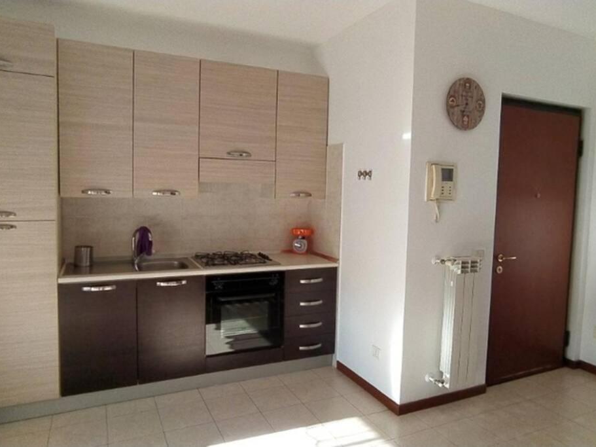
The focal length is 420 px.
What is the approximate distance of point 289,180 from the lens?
11.3 ft

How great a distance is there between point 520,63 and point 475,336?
76.0 inches

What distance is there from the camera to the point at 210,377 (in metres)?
3.12

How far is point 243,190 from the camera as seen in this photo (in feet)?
12.1

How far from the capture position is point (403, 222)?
267 centimetres

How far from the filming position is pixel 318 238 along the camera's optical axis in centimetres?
375

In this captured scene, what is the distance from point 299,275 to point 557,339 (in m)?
2.21

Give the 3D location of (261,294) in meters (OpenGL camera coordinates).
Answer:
(-0.27, -0.53, -3.20)

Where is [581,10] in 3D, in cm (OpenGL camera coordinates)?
(182, 137, -268)

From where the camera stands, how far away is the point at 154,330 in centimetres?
291

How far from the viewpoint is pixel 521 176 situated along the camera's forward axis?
123 inches

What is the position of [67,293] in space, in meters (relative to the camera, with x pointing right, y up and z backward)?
(-1.42, -0.43, -2.67)

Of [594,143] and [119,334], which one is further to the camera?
[594,143]

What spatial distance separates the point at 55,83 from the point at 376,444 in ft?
9.28

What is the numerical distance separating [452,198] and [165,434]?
2264mm

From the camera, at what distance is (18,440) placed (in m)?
2.43

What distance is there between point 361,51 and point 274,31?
2.48ft

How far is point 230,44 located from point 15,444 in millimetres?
3051

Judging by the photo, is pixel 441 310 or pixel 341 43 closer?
pixel 441 310

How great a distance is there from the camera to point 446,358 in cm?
273
